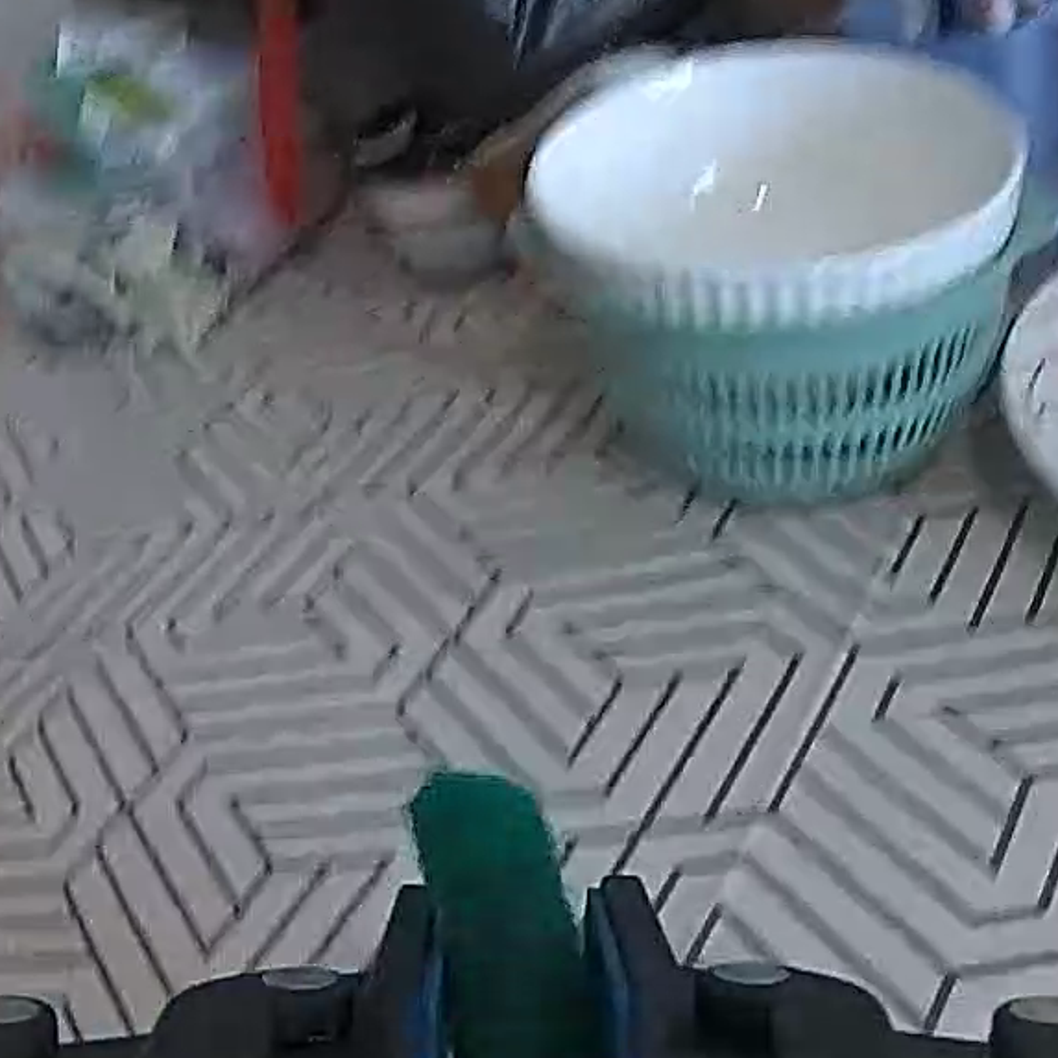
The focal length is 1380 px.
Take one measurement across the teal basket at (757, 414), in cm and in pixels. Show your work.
Physical span ≈ 11.7 cm
Edge pixels: (620, 421), (1006, 329)
Span in pixels = √((1006 - 620)² + (421 - 329)²) = 397 px
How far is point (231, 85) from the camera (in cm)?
56.9
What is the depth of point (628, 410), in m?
0.406
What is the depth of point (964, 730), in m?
0.330
